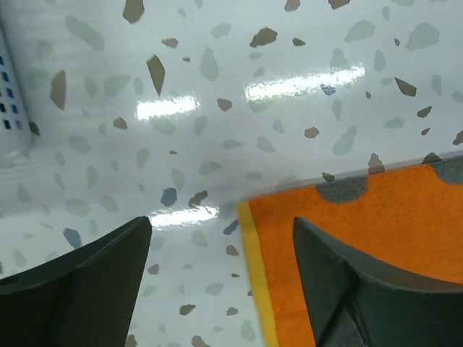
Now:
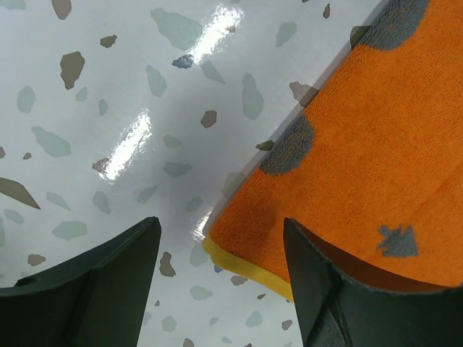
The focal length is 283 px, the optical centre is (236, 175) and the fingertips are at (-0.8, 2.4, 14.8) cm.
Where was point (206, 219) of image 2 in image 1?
[252, 191]
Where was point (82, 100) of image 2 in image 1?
[252, 58]
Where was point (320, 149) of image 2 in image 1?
[359, 205]
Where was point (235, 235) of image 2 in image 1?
[267, 215]
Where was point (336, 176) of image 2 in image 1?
[353, 230]
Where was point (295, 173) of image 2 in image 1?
[333, 207]
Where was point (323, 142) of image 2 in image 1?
[364, 202]
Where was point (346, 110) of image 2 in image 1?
[392, 195]
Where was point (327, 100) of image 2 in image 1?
[387, 179]
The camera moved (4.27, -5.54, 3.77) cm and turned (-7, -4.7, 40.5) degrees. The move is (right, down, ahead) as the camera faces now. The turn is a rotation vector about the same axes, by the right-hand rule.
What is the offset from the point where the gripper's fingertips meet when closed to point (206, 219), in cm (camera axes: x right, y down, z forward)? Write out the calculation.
Match in image 1: (252, 191)
Lens distortion: small
With the camera's turn undone = (252, 191) rotated by (7, 4.7, -40.5) degrees = (268, 137)
Parallax in y = 137 − 219 = -82 px
Pixels from centre = 137 − 175 = -38 px
Depth = (focal length × move down − pixels from centre × move ahead) ÷ parallax = (283 × (-5.54) − (-38) × 3.77) ÷ (-82) = (-1567.82 − (-143.26)) ÷ (-82) = -1424.56 ÷ (-82) = 17.4 cm
Right of the camera = (x − centre x) × depth ÷ focal length = (206 − 236) × 17.4 ÷ 283 = -1.8 cm
Down from the camera = (y − centre y) × depth ÷ focal length = (219 − 175) × 17.4 ÷ 283 = 2.7 cm
Offset = (right, down, depth) − fingertips = (-1.8, 2.7, 17.4) − (-0.8, 2.4, 14.8) = (-1.0, 0.3, 2.6) cm
Between the fingers? no
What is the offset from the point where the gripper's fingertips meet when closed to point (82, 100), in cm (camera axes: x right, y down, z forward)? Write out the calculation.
Match in image 1: (252, 58)
Lens distortion: small
With the camera's turn undone = (252, 58) rotated by (7, 4.7, -40.5) degrees = (178, 30)
Parallax in x = 178 − 82 = 96 px
Pixels from centre = 178 − 236 = -58 px
Depth = (focal length × move right − pixels from centre × move ahead) ÷ parallax = (283 × 4.27 − (-58) × 3.77) ÷ 96 = (1208.41 − (-218.66)) ÷ 96 = 1427.07 ÷ 96 = 14.9 cm
Right of the camera = (x − centre x) × depth ÷ focal length = (82 − 236) × 14.9 ÷ 283 = -8.1 cm
Down from the camera = (y − centre y) × depth ÷ focal length = (100 − 175) × 14.9 ÷ 283 = -3.9 cm
Offset = (right, down, depth) − fingertips = (-8.1, -3.9, 14.9) − (-0.8, 2.4, 14.8) = (-7.3, -6.3, 0.1) cm
Between the fingers? no
